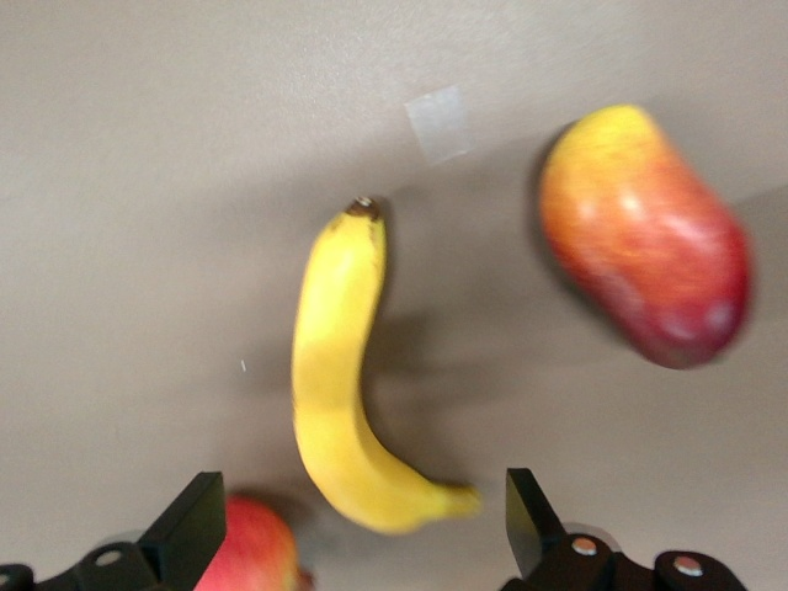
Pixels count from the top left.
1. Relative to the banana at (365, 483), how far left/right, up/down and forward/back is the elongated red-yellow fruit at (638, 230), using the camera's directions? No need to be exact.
right 11 centimeters / up 12 centimeters / back 7 centimeters
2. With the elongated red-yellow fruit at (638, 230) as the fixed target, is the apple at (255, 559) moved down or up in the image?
up
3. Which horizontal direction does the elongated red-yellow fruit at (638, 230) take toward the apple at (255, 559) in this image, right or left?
left
